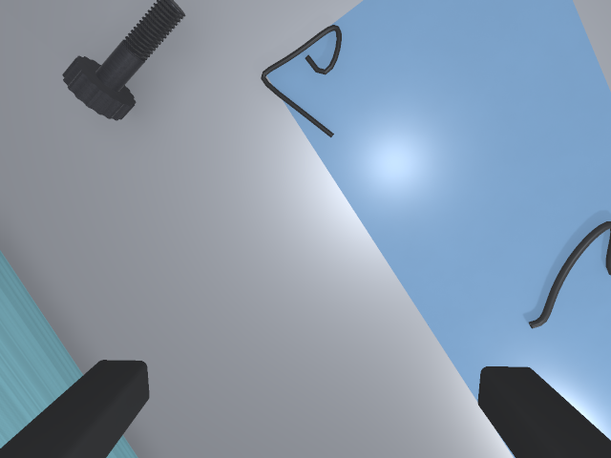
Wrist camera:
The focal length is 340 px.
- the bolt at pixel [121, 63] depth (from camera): 256 mm
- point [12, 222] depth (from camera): 338 mm
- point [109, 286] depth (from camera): 352 mm
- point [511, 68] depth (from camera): 268 mm
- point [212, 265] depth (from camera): 337 mm
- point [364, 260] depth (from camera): 324 mm
